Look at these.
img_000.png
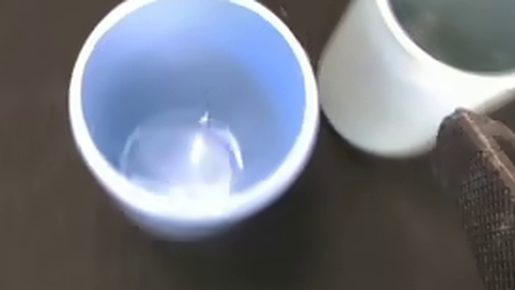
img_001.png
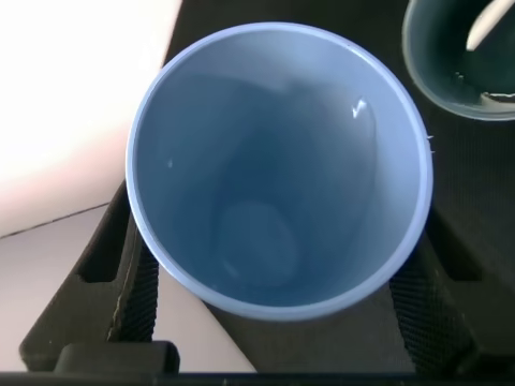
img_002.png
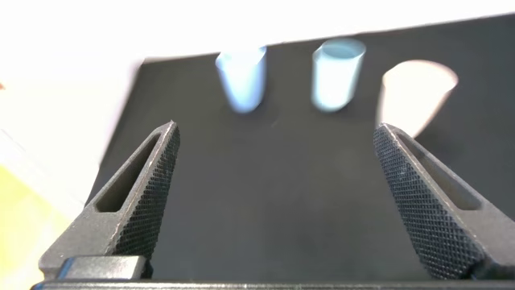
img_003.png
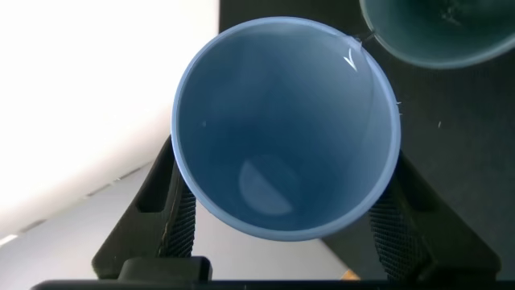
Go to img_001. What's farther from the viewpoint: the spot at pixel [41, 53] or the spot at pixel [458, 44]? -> the spot at pixel [41, 53]
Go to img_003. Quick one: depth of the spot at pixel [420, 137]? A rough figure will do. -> 238mm
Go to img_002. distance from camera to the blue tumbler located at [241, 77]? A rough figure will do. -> 450mm
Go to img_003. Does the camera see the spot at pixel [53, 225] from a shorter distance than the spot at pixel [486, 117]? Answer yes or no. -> no
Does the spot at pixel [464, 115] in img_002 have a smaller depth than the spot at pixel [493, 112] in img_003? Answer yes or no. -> no
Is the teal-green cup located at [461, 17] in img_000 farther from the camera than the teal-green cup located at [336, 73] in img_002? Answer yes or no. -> no
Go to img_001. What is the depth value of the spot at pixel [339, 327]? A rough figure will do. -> 345mm
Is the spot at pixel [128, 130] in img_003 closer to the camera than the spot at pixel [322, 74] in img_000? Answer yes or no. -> no
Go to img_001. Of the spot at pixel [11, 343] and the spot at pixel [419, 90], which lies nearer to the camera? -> the spot at pixel [419, 90]
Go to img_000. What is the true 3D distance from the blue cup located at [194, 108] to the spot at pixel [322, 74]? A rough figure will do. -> 67mm
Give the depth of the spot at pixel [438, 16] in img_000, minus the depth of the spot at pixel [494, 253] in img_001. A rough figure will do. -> 44mm
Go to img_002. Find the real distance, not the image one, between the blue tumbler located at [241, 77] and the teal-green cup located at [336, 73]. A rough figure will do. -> 159mm
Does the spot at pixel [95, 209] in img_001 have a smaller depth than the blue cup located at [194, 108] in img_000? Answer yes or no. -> no
